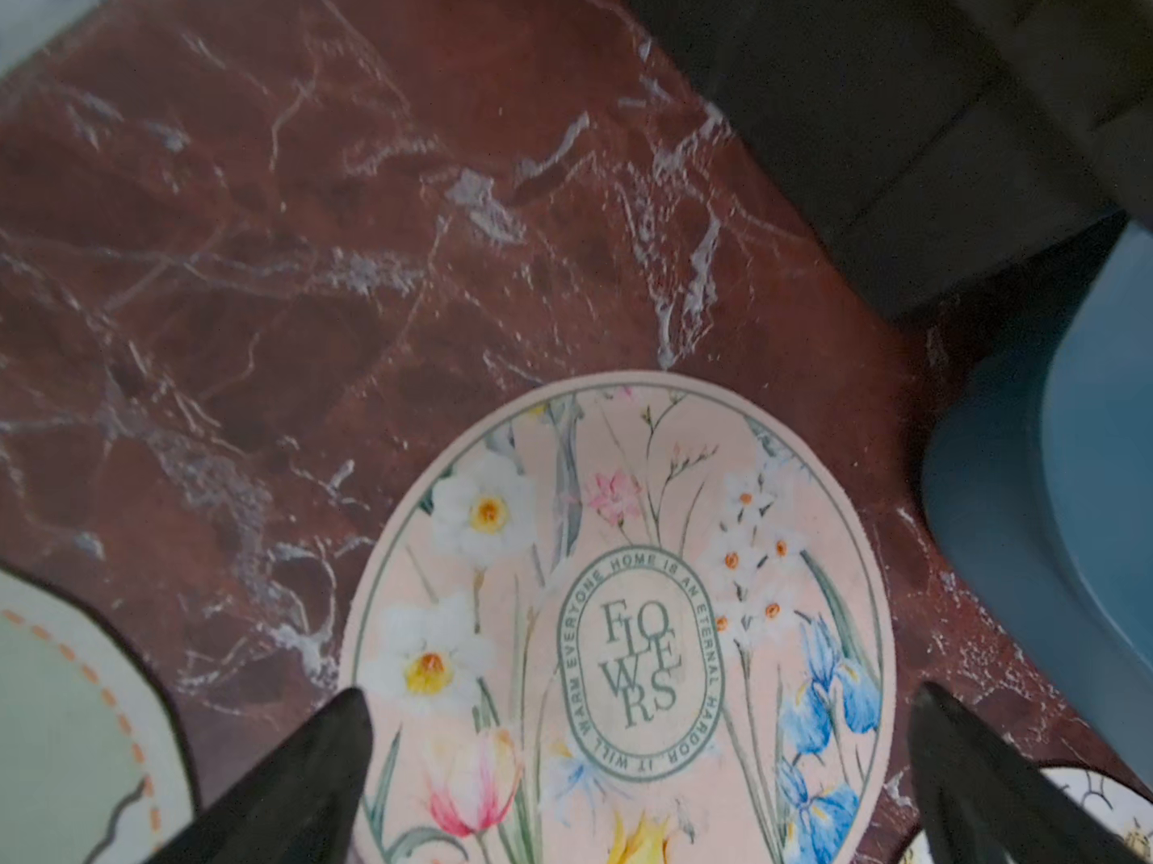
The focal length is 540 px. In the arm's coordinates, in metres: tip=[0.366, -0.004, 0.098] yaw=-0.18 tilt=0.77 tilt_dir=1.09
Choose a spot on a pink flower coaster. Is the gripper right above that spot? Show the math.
Pink flower coaster: pixel (618, 631)
Spot straight below the gripper: (566, 636)
Error right in the picture ≈ 0.017 m
Error up in the picture ≈ 0.001 m
Picture right, in the arm's axes = (cos(yaw), sin(yaw)) = (cos(-0.18), sin(-0.18)) = (0.984, -0.179)
Picture up, in the arm's axes = (-sin(yaw), cos(yaw)) = (0.179, 0.984)
Move = error right * picture right + error up * picture up = 0.017 * (0.984, -0.179) + 0.001 * (0.179, 0.984) = (0.017, -0.002) m
Target = tip + move = (0.366, -0.004) + (0.017, -0.002) = (0.383, -0.006) m
Length of the move = sqrt(0.017^2 + (-0.002)^2) = 0.017 m
Lined up (within 0.02 m)? 0.017 < 0.02, so yes
